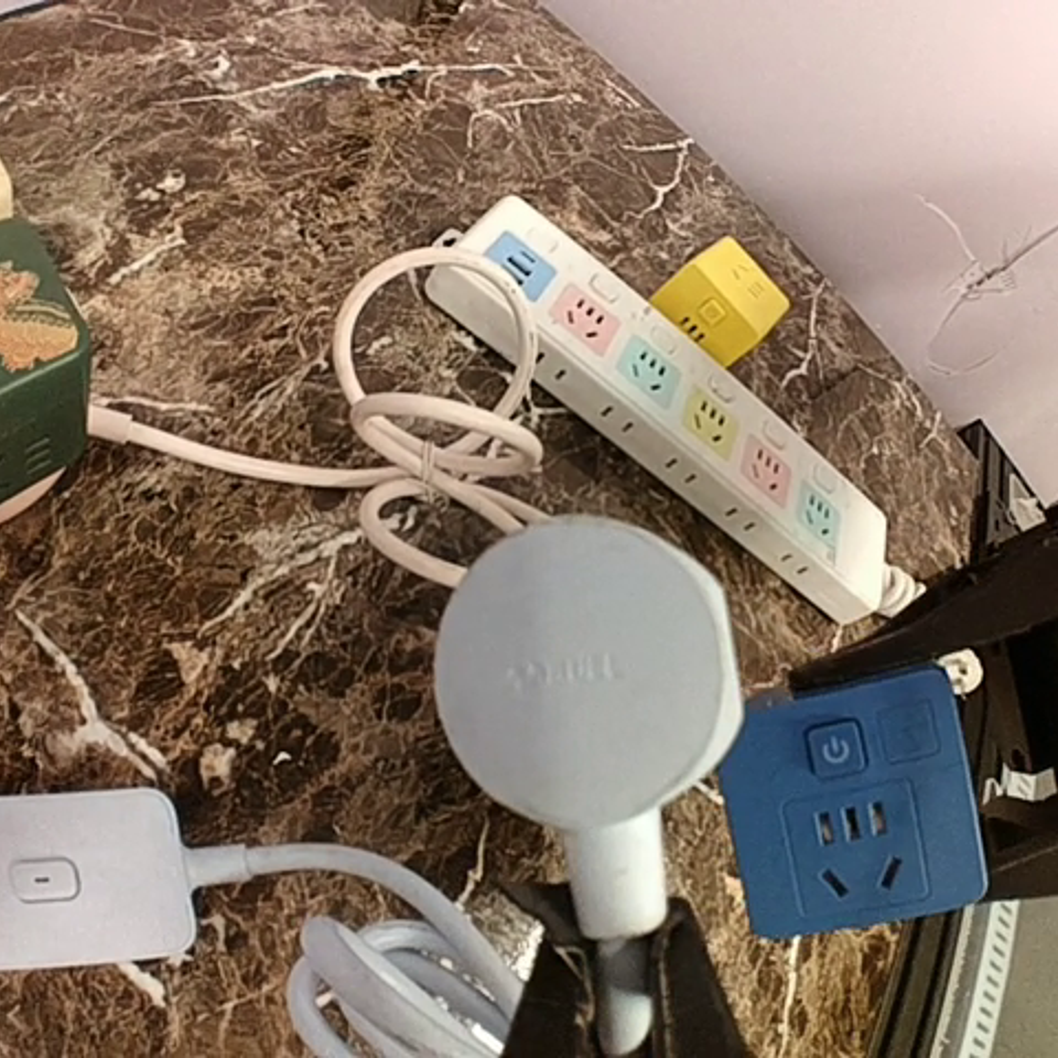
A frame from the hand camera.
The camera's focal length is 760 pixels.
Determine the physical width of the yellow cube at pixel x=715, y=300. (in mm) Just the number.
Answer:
59
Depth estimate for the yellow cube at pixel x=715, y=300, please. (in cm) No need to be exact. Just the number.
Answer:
40
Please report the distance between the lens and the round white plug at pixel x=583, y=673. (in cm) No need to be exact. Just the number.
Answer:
7
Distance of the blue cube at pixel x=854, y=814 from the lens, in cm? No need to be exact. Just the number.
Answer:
16
